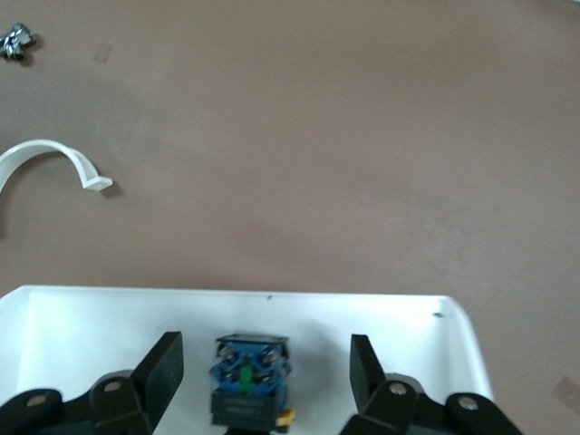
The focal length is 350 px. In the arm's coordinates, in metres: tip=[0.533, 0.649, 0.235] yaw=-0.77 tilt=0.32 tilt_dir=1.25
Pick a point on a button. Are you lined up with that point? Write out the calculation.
Button: at (248, 381)
Spot straight below the gripper: (274, 341)
Error right in the picture ≈ -0.012 m
Error up in the picture ≈ -0.017 m
Picture right, in the arm's axes = (cos(yaw), sin(yaw)) = (cos(-0.77), sin(-0.77)) = (0.718, -0.696)
Picture up, in the arm's axes = (-sin(yaw), cos(yaw)) = (0.696, 0.718)
Move = error right × picture right + error up × picture up = -0.012 × (0.718, -0.696) + (-0.017) × (0.696, 0.718) = (-0.020, -0.004) m
Goal = tip + move = (0.533, 0.649) + (-0.020, -0.004) = (0.513, 0.645) m
Distance to move = √((-0.020)² + (-0.004)²) = 0.02040 m
Lined up (within 0.02 m)? 0.02040 ≥ 0.02, so no
